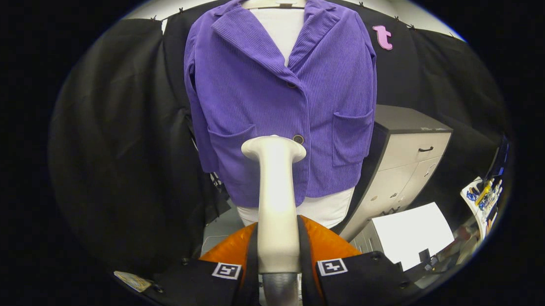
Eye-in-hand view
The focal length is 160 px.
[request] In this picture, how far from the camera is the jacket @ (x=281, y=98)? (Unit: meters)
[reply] 0.293 meters
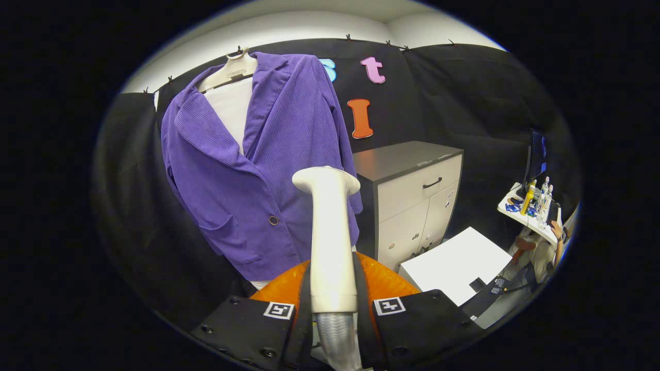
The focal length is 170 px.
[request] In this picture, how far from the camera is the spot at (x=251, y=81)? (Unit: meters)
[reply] 0.259 meters
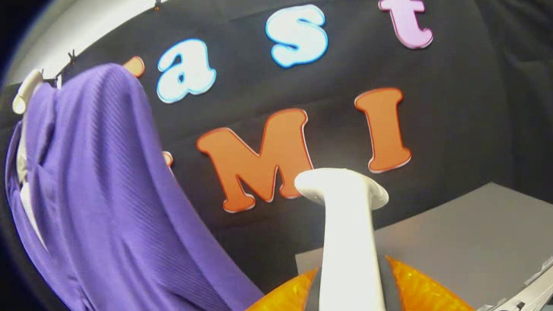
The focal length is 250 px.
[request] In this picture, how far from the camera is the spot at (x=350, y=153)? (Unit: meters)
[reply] 0.809 meters
